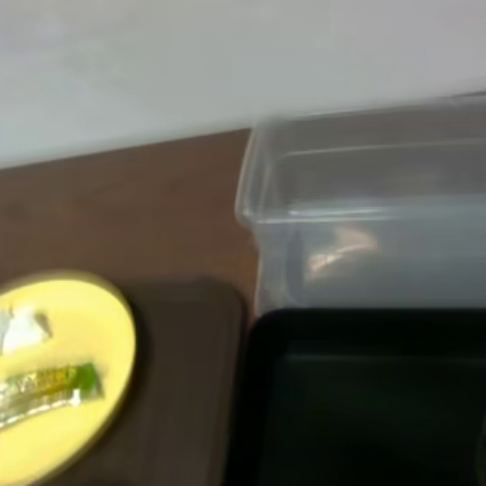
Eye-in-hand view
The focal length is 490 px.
(1) Distance, please: fingertips to the yellow plate near column 83, row 307.
1) 63 cm
2) 225 cm
3) 33 cm
4) 119 cm
Solution: 3
(2) Distance, please: fingertips to the black tray near column 372, row 385.
1) 24 cm
2) 44 cm
Solution: 1
